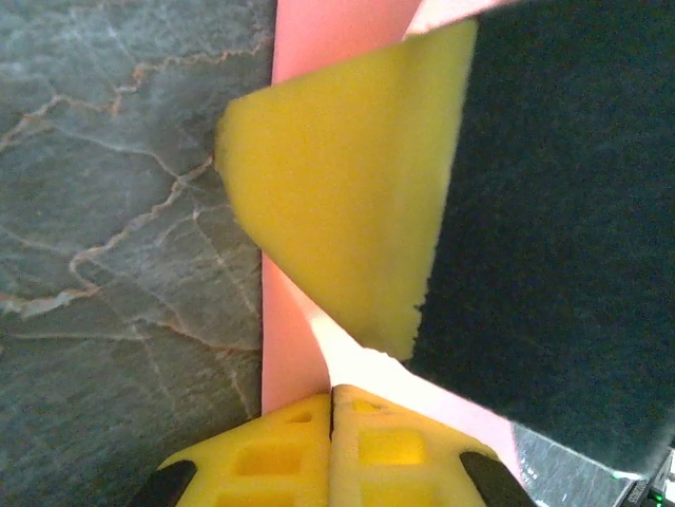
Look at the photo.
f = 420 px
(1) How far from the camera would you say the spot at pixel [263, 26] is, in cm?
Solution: The camera is 6.8cm from the spot at pixel [263, 26].
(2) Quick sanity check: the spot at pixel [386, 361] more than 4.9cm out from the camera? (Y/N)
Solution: Y
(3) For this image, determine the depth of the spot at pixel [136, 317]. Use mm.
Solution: Its depth is about 63mm.
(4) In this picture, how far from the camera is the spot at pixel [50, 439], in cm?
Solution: About 5.8cm.
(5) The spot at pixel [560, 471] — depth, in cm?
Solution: Approximately 21.7cm.
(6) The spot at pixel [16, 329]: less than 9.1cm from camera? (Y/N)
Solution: Y
